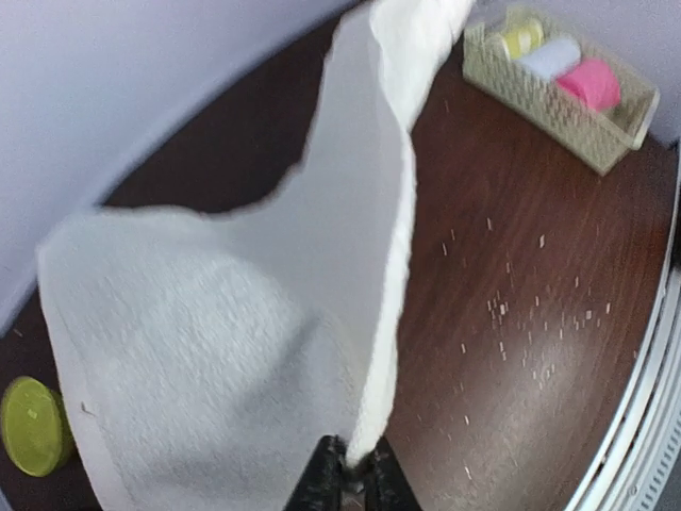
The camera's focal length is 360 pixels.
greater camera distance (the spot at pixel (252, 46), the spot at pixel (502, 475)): The spot at pixel (252, 46)
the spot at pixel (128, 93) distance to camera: 40cm
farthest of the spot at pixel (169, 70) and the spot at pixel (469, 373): The spot at pixel (169, 70)
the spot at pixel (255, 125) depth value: 47cm
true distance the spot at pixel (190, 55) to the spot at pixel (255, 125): 16cm
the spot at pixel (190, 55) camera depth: 45cm
